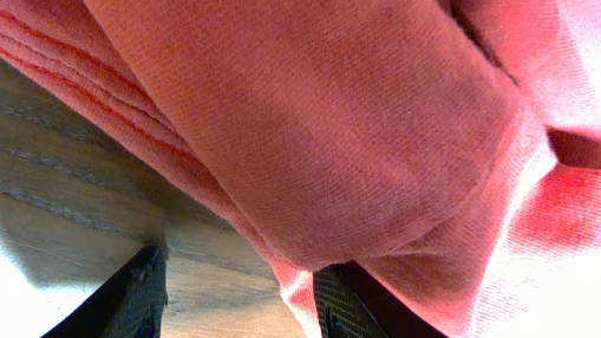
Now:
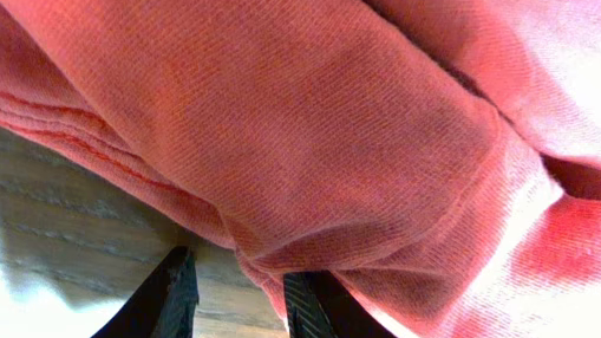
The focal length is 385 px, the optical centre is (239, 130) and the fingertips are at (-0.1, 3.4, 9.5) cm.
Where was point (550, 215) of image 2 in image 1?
[545, 183]
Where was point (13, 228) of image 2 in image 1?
out of view
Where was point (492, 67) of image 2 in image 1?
[522, 20]
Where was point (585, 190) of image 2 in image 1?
[576, 159]
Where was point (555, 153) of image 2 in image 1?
[555, 121]
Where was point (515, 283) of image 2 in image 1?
[511, 250]
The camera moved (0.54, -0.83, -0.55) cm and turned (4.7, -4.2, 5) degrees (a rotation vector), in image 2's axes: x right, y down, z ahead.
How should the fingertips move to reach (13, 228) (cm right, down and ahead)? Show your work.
In image 1: out of view, so can't triangulate
Depth by eye ≈ 8.3 cm
Right of the camera = (x - centre x) × depth / focal length = (13 - 239) × 8.3 / 385 = -4.9 cm
Down from the camera = (y - centre y) × depth / focal length = (228 - 130) × 8.3 / 385 = 2.1 cm
Offset = (right, down, depth) - fingertips = (-4.9, 2.1, 8.3) - (-0.1, 3.4, 9.5) = (-4.8, -1.3, -1.2) cm
Between the fingers? maybe
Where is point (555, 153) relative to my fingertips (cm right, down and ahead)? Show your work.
In image 1: (555, 121)
Lens distortion: small
Without the rotation = (555, 121) rotated by (-4.7, 4.2, -5) degrees = (604, 122)
Disparity in x = 604 - 555 = 49 px
Pixels from centre = 604 - 239 = 365 px
Depth = (focal length × move right - pixels from centre × move ahead) / disparity = (385 × 0.54 - 365 × (-0.55)) / 49 = (207.9 - (-200.75)) / 49 = 408.65 / 49 = 8.3 cm
Right of the camera = (x - centre x) × depth / focal length = (555 - 239) × 8.3 / 385 = 6.8 cm
Down from the camera = (y - centre y) × depth / focal length = (153 - 130) × 8.3 / 385 = 0.5 cm
Offset = (right, down, depth) - fingertips = (6.8, 0.5, 8.3) - (-0.1, 3.4, 9.5) = (6.9, -2.9, -1.2) cm
Between the fingers? no
